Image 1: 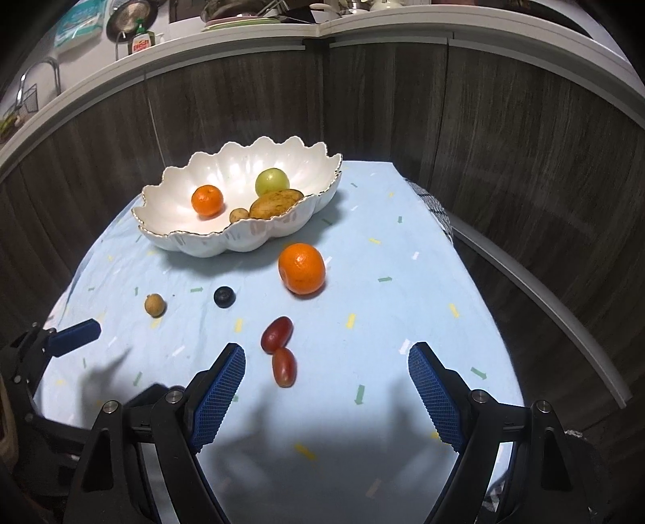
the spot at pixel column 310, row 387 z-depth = 165 millimetres
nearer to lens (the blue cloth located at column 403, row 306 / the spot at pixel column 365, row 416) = the spot at pixel column 365, row 416
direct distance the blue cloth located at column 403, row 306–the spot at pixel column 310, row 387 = 105 millimetres
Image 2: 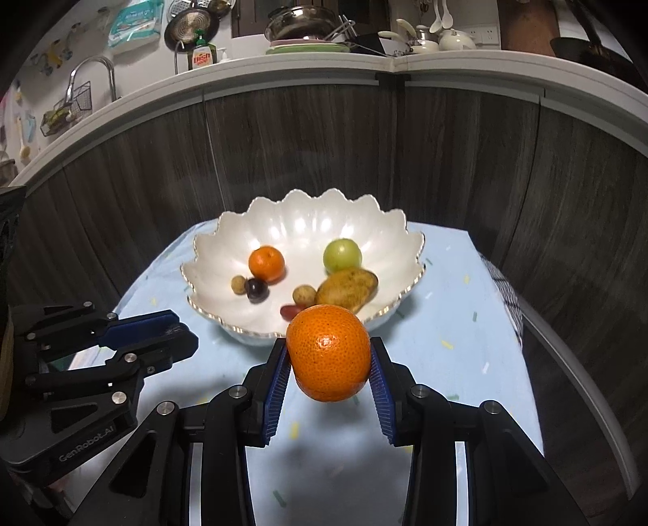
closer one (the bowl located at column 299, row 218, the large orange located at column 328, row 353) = the large orange
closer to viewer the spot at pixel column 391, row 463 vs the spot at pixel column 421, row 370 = the spot at pixel column 391, row 463
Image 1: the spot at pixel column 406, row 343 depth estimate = 186 millimetres
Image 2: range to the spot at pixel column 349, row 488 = 138 millimetres
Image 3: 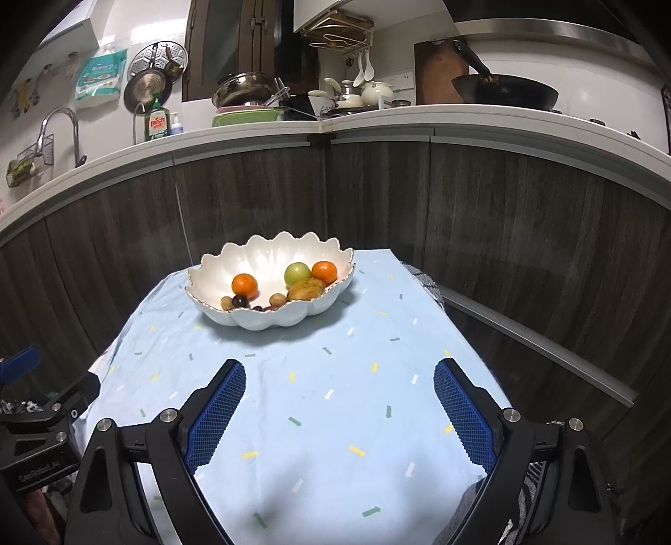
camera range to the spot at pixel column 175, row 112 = 720 millimetres
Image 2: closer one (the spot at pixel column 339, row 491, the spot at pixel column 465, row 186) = the spot at pixel column 339, row 491
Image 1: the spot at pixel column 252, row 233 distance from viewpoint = 213 millimetres
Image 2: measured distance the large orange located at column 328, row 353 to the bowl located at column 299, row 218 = 320 millimetres
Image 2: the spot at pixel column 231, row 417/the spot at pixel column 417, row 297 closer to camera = the spot at pixel column 231, row 417
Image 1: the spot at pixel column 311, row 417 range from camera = 149 millimetres
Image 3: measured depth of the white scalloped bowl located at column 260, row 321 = 310 millimetres
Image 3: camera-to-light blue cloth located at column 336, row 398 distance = 256 millimetres
